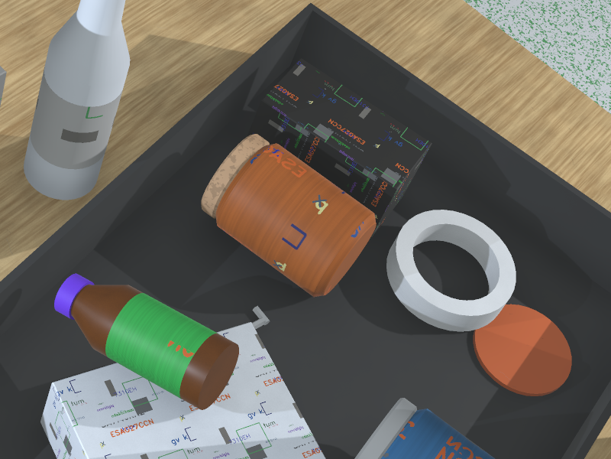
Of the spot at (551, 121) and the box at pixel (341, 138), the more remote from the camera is the spot at (551, 121).
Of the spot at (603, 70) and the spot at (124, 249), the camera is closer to the spot at (124, 249).
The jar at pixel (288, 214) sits 44 inches from the camera.
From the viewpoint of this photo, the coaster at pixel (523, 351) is 47 inches away.
